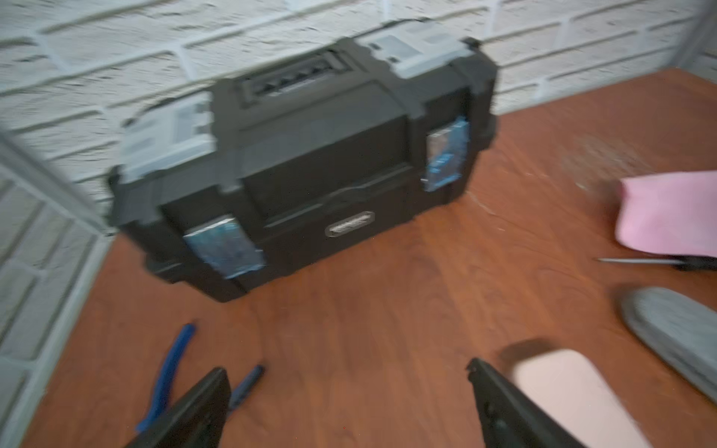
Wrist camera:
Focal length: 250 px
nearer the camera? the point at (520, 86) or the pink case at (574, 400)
Going with the pink case at (574, 400).
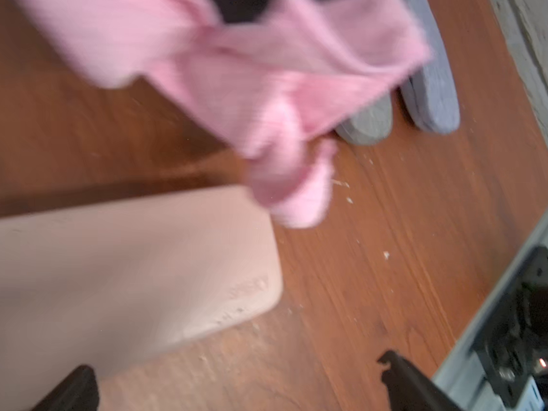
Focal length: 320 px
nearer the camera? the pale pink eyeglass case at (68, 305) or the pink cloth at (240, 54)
Going with the pink cloth.
